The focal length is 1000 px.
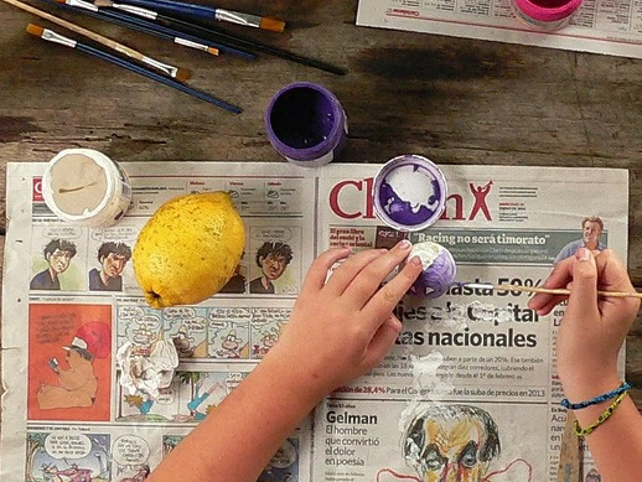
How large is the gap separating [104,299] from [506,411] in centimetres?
51

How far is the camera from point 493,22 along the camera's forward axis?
4.03 ft

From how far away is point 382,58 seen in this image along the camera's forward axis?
124 centimetres

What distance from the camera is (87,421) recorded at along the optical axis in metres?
1.26

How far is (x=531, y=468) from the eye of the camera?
46.9 inches

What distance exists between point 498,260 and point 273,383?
12.2 inches

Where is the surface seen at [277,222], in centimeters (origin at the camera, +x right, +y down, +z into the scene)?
(-5, -2, 124)

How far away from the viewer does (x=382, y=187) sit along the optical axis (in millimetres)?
1201

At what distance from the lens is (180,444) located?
1210 millimetres

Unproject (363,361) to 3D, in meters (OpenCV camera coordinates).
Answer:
(0.05, 0.14, 1.18)

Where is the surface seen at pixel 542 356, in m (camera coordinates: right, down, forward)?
(0.27, 0.14, 1.20)

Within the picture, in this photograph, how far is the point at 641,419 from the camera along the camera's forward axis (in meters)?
1.13

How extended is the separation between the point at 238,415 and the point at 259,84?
41 cm

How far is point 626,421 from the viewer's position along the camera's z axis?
1128 mm

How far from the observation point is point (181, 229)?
1153mm

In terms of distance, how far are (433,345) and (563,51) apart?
40 centimetres

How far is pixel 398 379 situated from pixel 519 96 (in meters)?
0.38

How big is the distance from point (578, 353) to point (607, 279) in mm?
92
